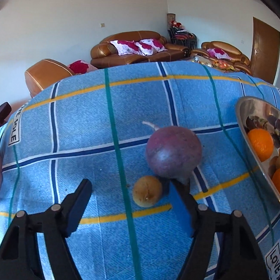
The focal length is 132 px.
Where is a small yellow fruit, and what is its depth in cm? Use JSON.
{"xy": [147, 191], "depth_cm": 10.1}
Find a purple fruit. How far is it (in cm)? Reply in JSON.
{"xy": [173, 152], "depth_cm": 9.6}
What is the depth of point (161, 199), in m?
0.114
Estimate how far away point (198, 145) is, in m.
0.101
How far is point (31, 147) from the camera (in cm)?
14.5
